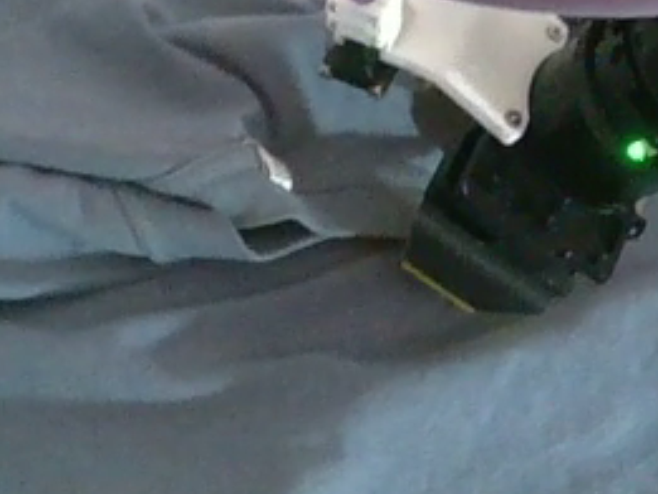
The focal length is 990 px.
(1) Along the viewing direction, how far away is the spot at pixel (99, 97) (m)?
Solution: 0.388 m.
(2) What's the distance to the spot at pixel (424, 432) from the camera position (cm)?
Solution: 37.9 cm.
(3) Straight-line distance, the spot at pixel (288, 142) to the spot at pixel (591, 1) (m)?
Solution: 0.209 m.
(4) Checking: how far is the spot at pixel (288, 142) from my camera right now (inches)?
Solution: 15.9 in.
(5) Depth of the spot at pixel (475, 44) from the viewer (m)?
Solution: 0.318 m.
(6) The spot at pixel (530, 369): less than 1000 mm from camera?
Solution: Yes.
